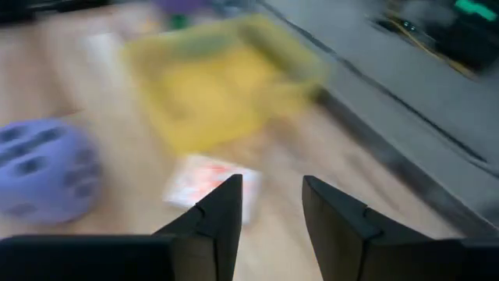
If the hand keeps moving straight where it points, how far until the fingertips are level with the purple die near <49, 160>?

About 10.5 cm

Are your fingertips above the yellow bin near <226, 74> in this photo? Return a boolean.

False

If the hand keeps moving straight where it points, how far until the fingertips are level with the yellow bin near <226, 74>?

About 35.6 cm

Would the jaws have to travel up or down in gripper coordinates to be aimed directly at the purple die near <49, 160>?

Down

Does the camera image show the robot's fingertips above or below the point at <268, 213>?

Above

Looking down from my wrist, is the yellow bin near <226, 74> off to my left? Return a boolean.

True

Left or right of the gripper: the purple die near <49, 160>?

Left

